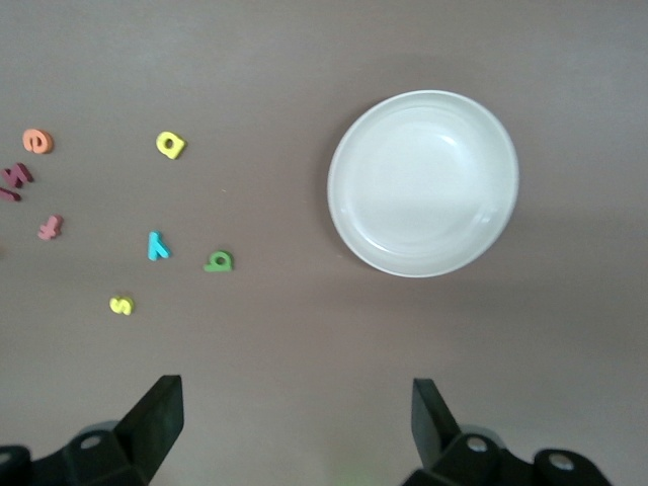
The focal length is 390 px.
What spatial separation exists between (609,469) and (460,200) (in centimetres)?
46.3

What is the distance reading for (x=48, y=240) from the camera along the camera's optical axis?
46.1 centimetres

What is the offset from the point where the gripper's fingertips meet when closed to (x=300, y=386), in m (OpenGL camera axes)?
(-0.024, -0.129, -0.357)

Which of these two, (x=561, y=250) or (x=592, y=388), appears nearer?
(x=561, y=250)

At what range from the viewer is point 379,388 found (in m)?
0.519

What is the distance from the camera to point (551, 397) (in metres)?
0.519

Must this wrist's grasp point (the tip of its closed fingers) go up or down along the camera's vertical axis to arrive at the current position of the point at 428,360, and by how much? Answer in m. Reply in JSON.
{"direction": "down", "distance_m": 0.091}

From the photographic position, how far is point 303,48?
1.293 ft

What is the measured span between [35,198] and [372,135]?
38.8 cm

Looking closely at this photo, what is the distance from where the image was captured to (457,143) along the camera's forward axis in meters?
0.416

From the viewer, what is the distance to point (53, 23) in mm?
390

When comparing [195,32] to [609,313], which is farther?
[609,313]

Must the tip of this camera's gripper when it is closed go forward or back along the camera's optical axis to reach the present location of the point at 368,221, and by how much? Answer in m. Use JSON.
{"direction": "forward", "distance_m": 0.278}

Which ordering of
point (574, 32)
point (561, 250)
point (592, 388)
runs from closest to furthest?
point (574, 32), point (561, 250), point (592, 388)

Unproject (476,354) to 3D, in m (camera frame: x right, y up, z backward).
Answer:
(0.192, -0.142, -0.501)

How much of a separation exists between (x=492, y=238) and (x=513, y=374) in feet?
0.667

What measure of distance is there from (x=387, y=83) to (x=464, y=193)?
0.476 ft

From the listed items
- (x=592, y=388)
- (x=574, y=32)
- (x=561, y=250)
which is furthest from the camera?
(x=592, y=388)

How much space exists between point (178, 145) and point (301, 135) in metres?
0.132

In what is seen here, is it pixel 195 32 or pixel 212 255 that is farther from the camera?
pixel 212 255

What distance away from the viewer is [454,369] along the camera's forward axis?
50.8cm

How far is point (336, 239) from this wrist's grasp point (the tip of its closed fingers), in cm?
30.1

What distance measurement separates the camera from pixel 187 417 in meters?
0.541

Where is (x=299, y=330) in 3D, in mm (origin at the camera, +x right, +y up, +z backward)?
(-35, -108, -495)

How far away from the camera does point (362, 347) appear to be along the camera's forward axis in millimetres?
500

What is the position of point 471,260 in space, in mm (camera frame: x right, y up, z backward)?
(161, -18, -436)

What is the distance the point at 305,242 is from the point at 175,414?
0.321 metres
